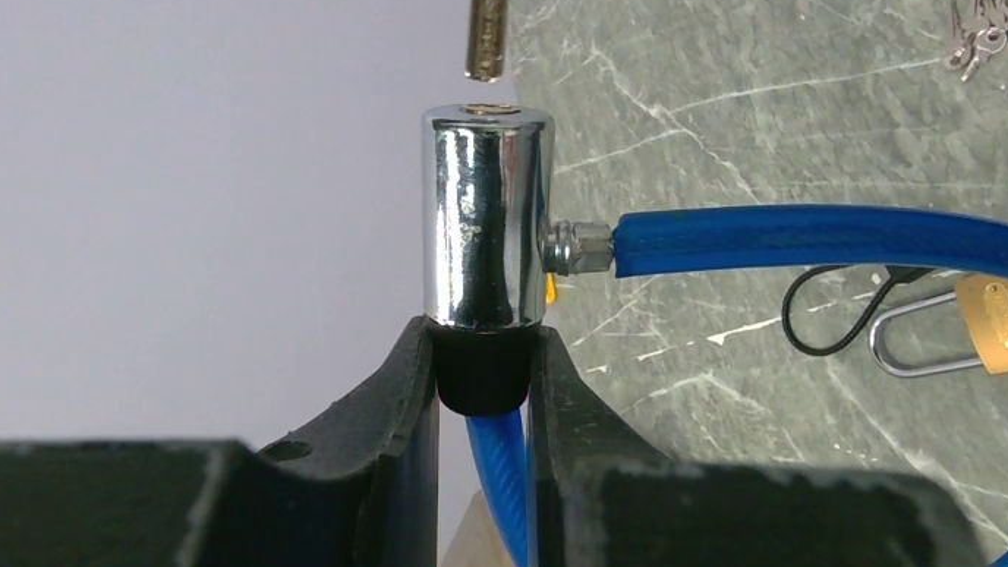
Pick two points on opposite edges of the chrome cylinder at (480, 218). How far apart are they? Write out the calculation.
Physical span ≈ 2.3 cm
Opposite edges: (424, 218), (547, 218)
Apparent span = 547 − 424 = 123 px
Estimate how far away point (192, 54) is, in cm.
72.5
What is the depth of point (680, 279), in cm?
61.1
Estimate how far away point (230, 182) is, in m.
0.708
